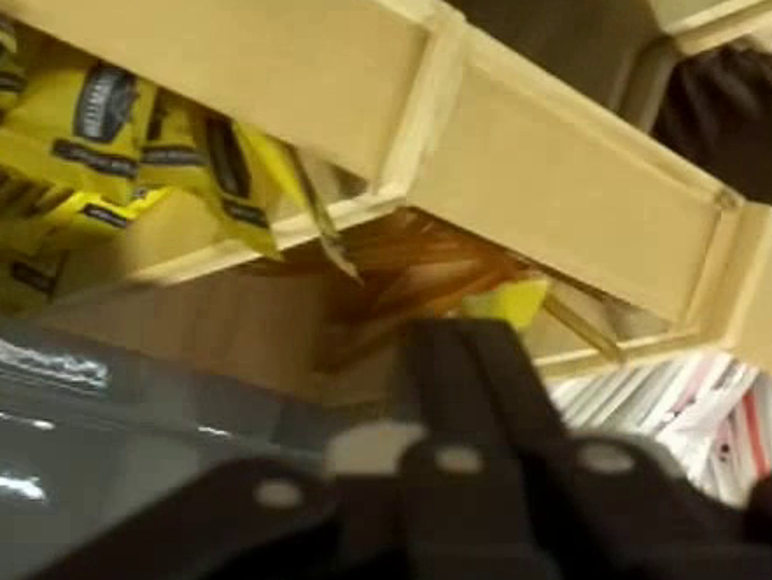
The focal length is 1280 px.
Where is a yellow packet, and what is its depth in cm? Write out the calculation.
Location: (65, 141)
Endpoints: (58, 184), (103, 64)
Span in the image = √((103 − 58)² + (184 − 64)²) = 128 px
Physical span ≈ 2.8 cm
Depth = focal length × physical span / span in the image = 1280 × 2.8 / 128 = 28.0 cm
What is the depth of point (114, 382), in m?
0.526
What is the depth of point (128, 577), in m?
0.106
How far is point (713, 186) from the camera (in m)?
0.444
